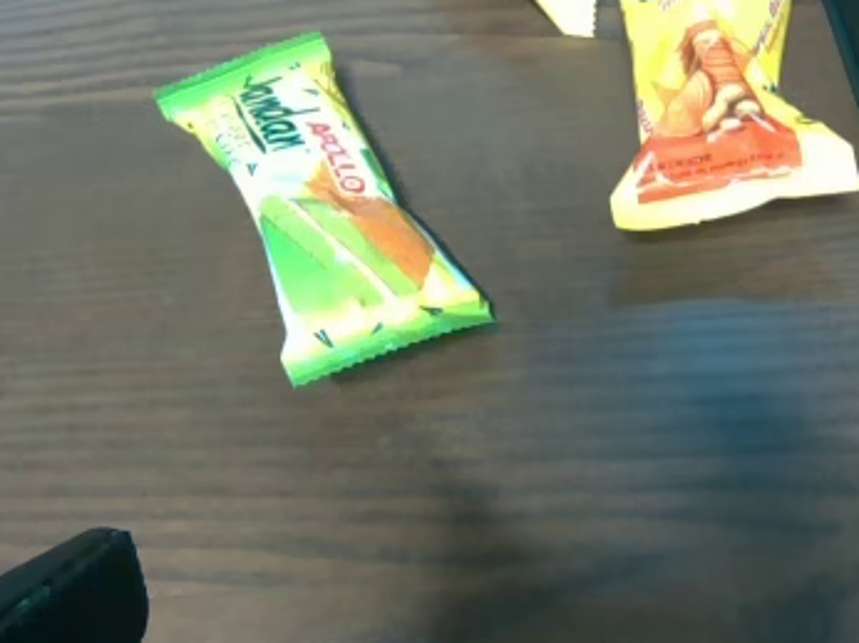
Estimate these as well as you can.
The camera is separated from the green packet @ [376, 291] by 21 centimetres.
Measured left/right from the fingertips, the green packet sits 3 centimetres to the left.
